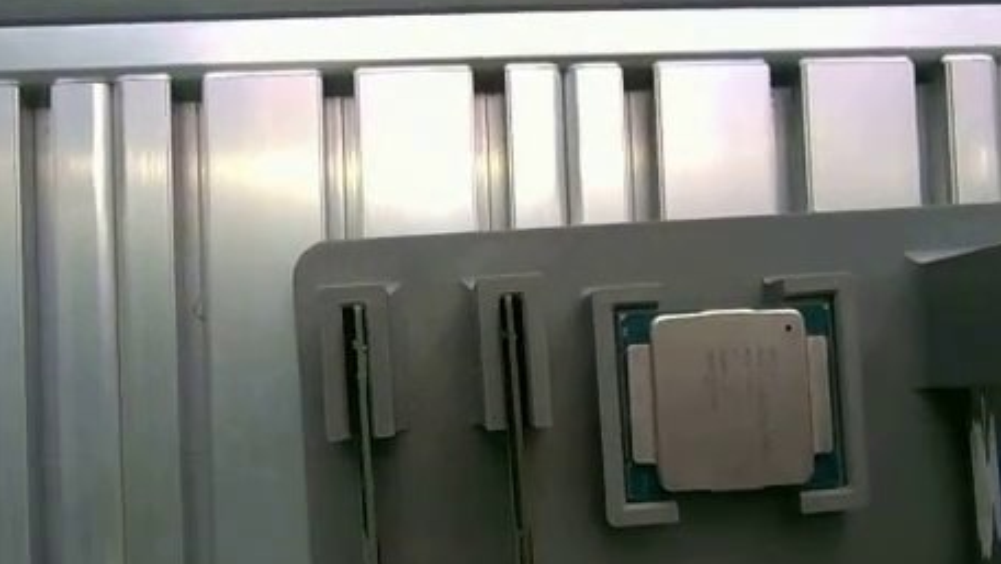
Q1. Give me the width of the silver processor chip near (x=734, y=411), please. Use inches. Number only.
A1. 1.5

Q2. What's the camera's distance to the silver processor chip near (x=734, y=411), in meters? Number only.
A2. 0.206

